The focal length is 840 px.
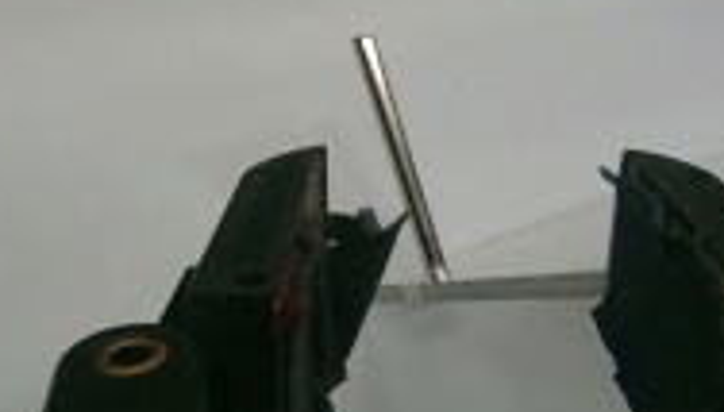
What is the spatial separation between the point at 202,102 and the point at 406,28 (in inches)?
3.82

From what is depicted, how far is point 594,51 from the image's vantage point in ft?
1.14

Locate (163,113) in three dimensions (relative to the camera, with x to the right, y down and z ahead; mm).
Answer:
(-61, -29, 263)

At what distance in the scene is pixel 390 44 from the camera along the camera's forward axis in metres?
0.32

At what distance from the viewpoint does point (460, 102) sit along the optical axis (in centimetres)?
30.1

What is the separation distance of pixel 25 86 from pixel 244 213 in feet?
0.62

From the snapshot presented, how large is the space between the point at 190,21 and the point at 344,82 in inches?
2.35

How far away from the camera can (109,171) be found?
240mm

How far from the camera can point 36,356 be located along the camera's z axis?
0.20 metres

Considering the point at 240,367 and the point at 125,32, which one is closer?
the point at 240,367

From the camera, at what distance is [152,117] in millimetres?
260

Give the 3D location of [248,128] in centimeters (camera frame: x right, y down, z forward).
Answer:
(-3.6, -2.4, 26.5)

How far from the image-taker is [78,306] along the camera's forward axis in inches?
8.13

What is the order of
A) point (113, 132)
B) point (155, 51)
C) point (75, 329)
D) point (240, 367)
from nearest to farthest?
point (240, 367) → point (75, 329) → point (113, 132) → point (155, 51)

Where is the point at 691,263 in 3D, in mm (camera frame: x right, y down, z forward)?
(32, 6, 80)

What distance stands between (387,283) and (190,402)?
0.17 metres

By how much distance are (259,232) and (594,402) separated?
157 mm

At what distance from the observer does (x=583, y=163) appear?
0.956 feet

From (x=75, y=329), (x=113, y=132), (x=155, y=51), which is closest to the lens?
(x=75, y=329)

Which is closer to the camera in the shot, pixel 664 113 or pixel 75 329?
pixel 75 329

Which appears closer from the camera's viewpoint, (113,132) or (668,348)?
(668,348)

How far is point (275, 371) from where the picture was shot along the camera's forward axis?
76 mm
